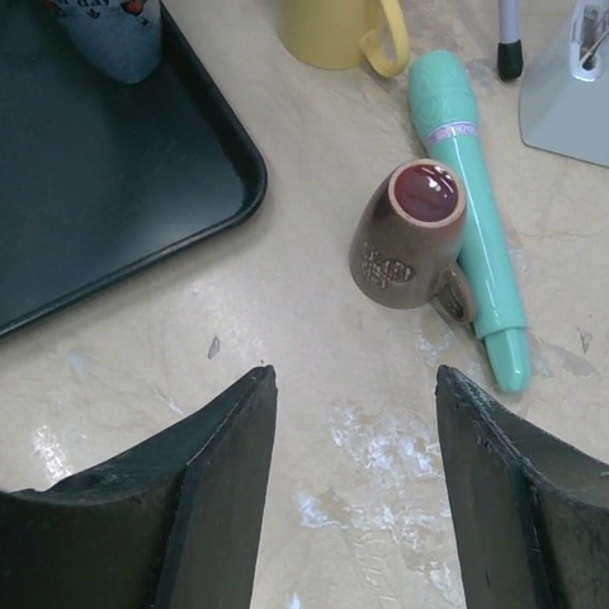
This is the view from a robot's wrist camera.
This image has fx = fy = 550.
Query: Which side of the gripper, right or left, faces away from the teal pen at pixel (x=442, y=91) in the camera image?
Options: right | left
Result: left
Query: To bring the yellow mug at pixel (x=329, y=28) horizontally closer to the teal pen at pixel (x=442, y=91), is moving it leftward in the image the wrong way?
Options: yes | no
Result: yes
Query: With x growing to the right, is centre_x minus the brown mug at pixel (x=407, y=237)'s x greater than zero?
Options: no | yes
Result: no
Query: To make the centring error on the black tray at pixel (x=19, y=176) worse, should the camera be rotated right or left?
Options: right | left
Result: right
